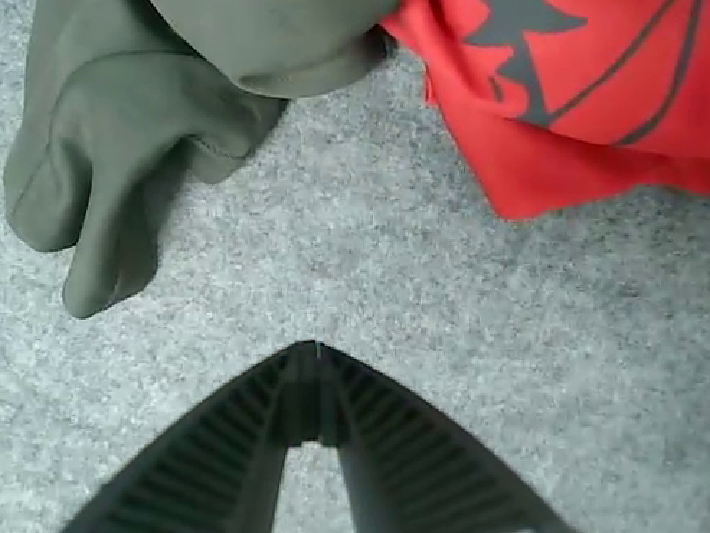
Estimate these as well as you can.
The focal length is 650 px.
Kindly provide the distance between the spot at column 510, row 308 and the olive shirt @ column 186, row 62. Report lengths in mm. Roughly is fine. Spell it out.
One hundred forty millimetres.
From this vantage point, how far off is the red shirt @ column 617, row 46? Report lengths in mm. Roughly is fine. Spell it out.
One hundred seventy-nine millimetres.
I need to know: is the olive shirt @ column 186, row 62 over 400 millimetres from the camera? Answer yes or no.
No.
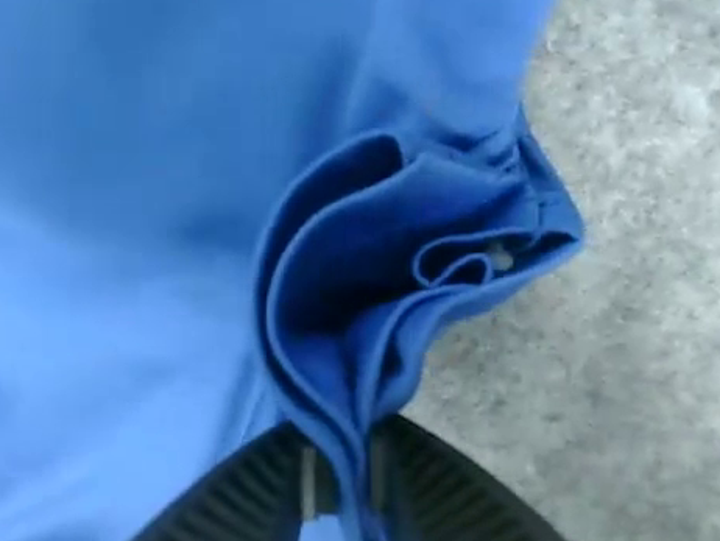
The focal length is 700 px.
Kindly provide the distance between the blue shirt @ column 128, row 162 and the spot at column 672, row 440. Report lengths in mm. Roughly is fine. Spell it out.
One hundred forty-one millimetres.
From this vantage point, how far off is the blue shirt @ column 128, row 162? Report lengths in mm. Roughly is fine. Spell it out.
One hundred forty-seven millimetres.
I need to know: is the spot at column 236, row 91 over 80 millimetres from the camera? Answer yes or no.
Yes.
